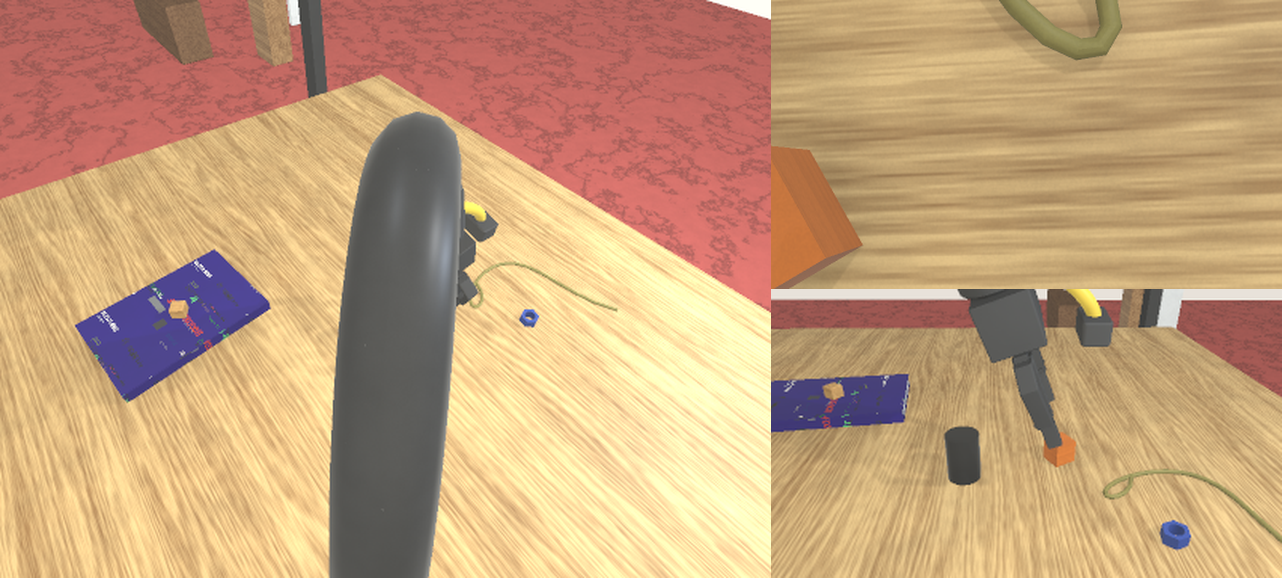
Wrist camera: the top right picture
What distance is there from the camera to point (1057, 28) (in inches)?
7.12

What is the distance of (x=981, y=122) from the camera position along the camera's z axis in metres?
0.185

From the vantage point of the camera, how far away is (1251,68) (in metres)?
0.182

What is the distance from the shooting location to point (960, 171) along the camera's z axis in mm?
185

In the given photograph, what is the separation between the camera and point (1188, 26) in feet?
0.602

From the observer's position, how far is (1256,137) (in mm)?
181

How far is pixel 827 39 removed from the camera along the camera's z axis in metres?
0.188

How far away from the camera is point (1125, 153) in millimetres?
183
